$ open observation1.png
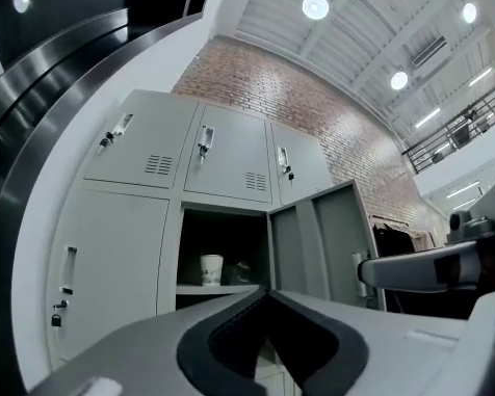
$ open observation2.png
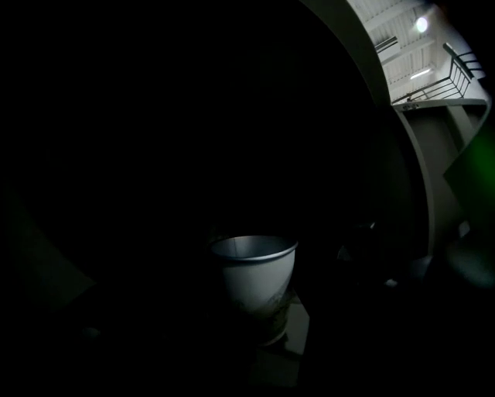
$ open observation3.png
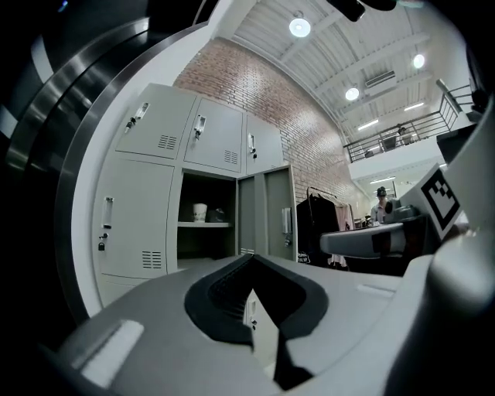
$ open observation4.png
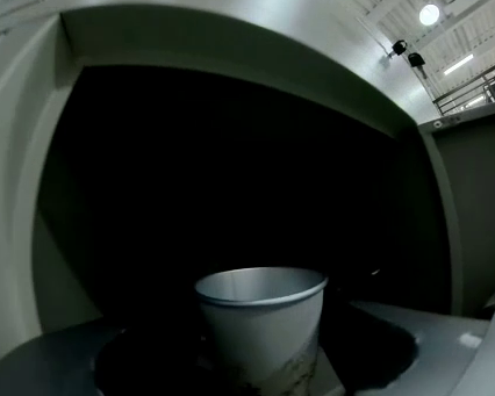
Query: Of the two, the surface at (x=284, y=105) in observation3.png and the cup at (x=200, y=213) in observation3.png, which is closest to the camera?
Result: cup at (x=200, y=213) in observation3.png
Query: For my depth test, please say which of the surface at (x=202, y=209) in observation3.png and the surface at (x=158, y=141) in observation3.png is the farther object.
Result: surface at (x=202, y=209) in observation3.png
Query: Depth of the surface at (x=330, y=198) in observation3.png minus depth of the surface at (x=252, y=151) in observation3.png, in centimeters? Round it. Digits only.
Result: 77
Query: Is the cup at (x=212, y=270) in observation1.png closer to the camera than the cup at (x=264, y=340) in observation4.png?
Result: No
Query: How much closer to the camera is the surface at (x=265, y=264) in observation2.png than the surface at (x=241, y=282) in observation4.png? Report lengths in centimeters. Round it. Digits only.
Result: 4
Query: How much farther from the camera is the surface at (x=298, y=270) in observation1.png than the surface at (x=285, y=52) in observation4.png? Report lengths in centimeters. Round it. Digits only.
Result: 27
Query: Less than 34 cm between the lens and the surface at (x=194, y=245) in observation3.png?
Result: No
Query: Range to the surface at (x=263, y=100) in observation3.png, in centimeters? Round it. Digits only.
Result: 150
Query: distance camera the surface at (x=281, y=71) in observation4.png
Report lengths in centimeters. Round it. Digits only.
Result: 8
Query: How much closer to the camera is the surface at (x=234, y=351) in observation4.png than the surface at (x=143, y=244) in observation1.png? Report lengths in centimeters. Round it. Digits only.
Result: 24
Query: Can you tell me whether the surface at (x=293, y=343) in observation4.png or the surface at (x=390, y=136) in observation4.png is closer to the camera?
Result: surface at (x=293, y=343) in observation4.png
